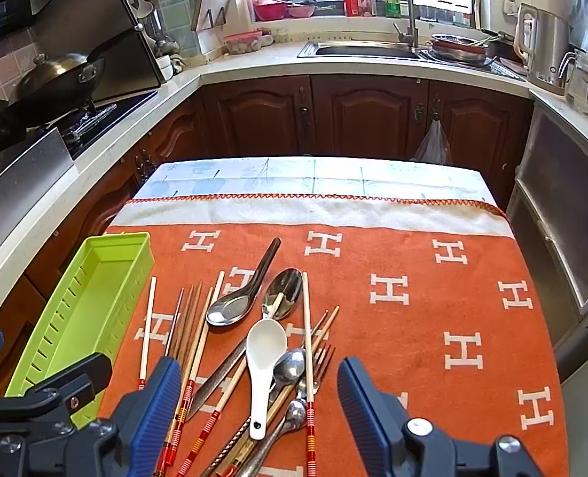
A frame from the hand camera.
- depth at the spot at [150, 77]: 0.870 metres
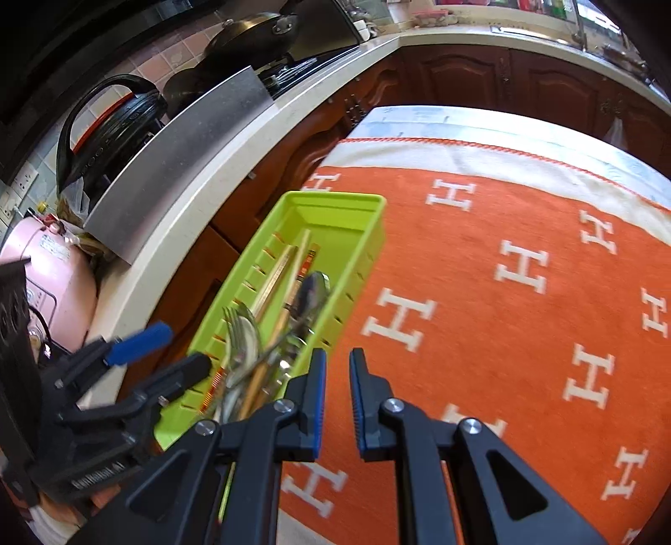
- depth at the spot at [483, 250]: 0.199 metres
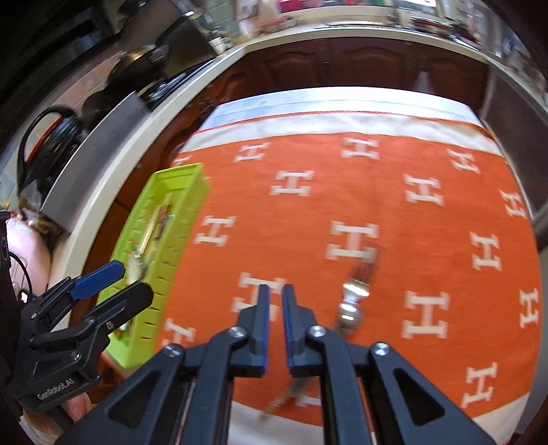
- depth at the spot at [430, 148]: 0.231 metres
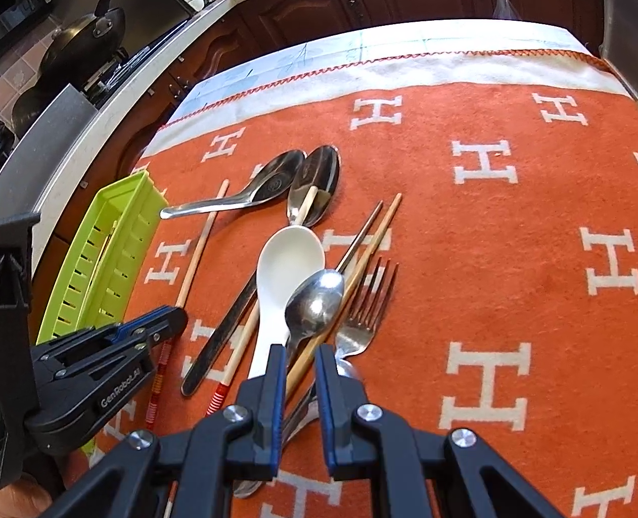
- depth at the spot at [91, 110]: 0.401 metres
